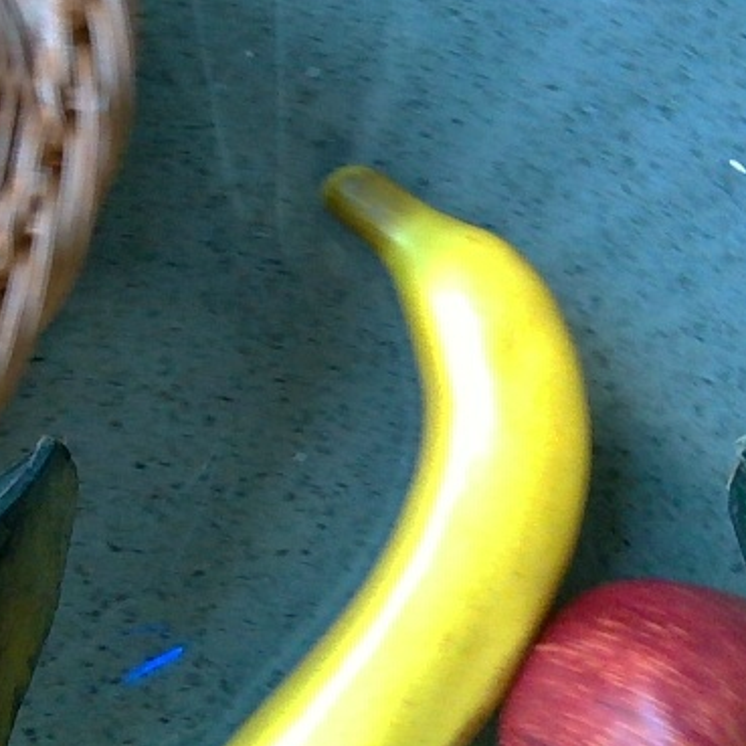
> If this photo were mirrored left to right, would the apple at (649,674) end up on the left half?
yes
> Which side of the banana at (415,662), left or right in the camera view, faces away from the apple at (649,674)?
left
